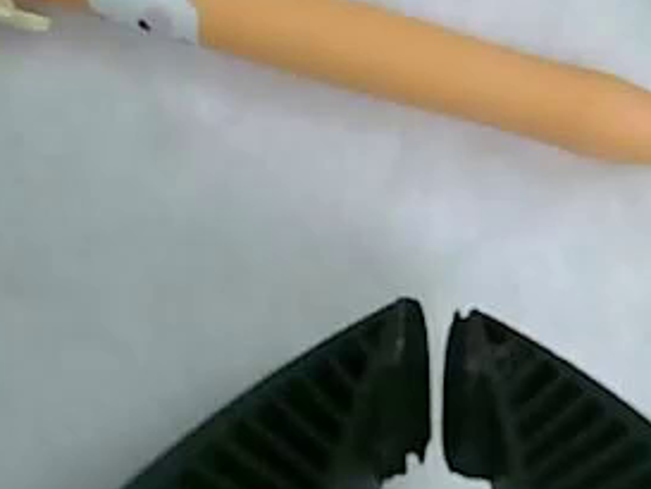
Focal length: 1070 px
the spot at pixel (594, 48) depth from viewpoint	14.7 cm
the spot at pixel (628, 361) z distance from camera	14.7 cm
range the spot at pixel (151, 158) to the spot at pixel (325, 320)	3.2 cm
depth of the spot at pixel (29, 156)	14.9 cm
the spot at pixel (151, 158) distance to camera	14.9 cm
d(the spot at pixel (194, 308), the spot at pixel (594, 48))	6.5 cm
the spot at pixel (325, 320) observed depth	14.7 cm
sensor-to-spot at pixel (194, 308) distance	14.8 cm
